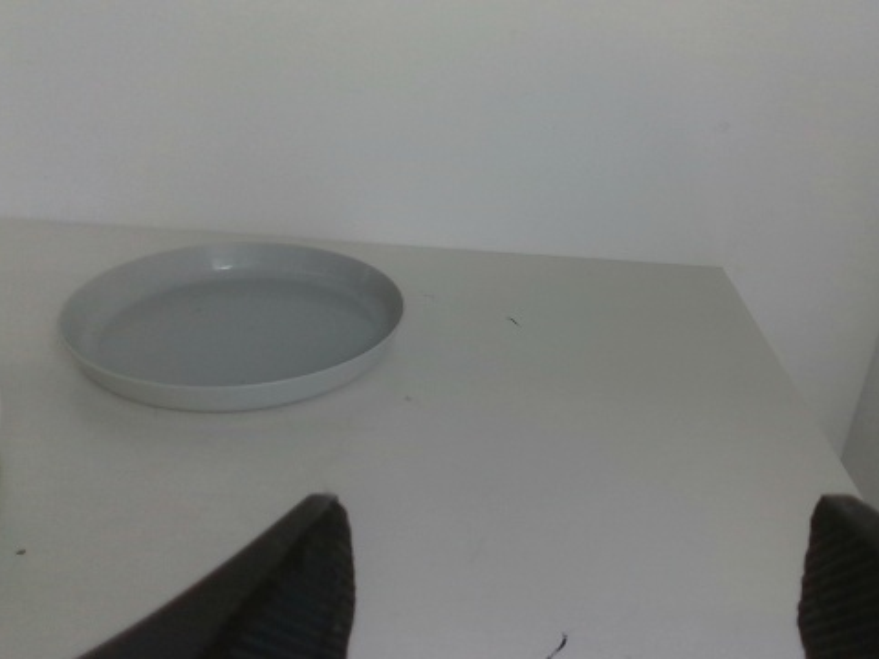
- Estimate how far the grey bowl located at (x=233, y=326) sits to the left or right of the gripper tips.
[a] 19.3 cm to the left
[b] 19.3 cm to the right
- a
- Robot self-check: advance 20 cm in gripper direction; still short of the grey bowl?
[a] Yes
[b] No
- a
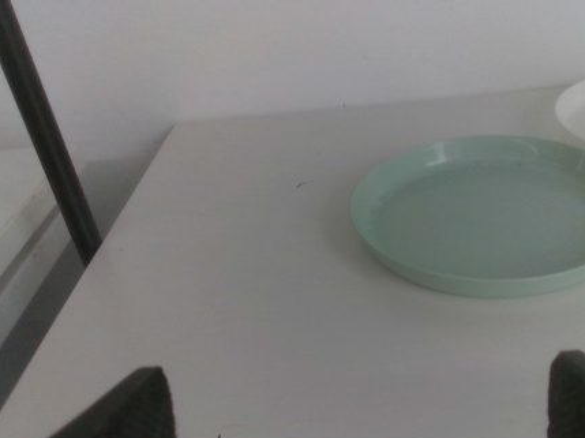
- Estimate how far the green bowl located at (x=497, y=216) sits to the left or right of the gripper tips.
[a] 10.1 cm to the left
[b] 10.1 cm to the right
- b
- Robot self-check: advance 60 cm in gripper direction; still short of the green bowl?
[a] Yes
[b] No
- b
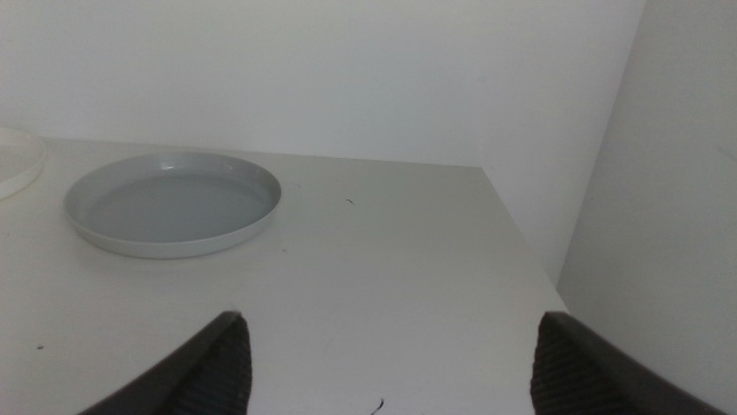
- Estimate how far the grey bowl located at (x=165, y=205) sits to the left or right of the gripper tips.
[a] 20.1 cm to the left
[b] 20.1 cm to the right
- a
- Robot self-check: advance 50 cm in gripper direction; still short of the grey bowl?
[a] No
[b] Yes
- a
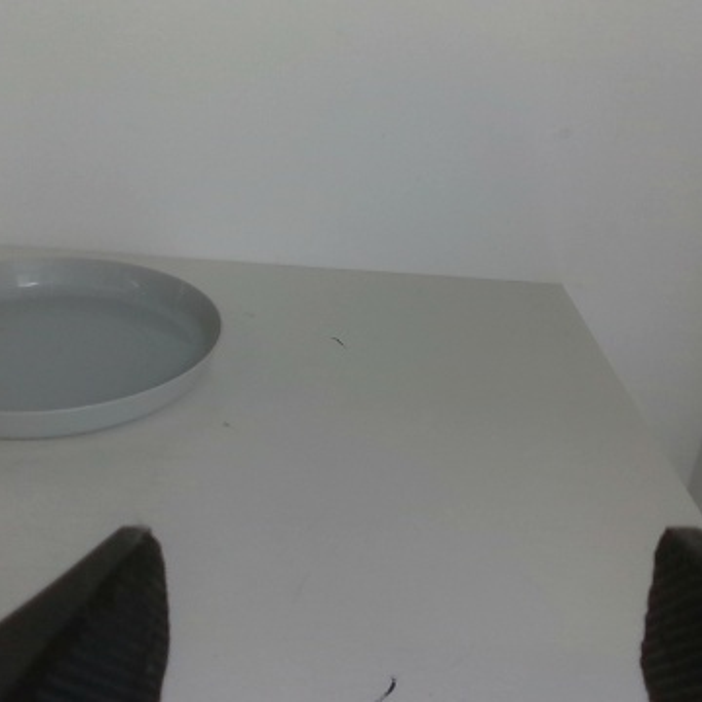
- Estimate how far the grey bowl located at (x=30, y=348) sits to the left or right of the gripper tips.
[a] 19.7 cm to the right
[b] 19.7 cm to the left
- b
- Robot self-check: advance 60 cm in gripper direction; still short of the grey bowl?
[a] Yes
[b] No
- b
